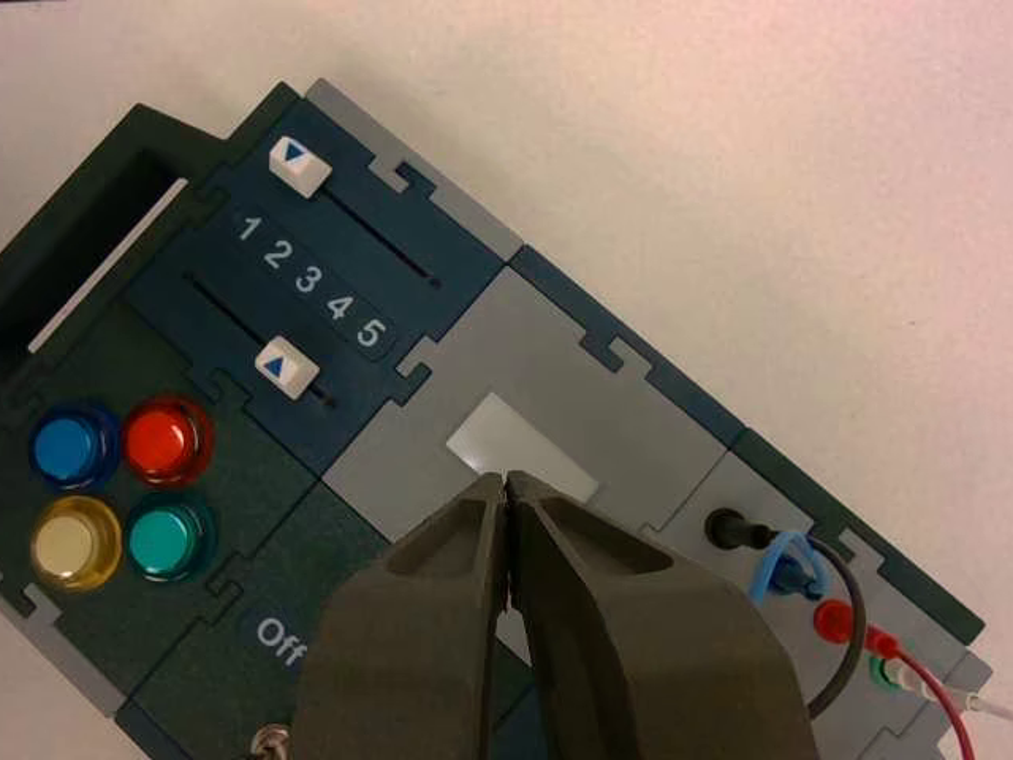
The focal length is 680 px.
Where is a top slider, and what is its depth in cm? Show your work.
Pixel: (295, 163)
Edge pixels: (272, 147), (321, 184)
Size in pixels = √((321 − 272)² + (184 − 147)²) = 61 px
True size ≈ 2.0 cm
Depth = focal length × true size ÷ size in pixels = 680 × 2.0 ÷ 61 = 22.3 cm
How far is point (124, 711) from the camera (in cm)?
22.9
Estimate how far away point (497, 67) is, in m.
0.334
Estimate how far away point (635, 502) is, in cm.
22.6
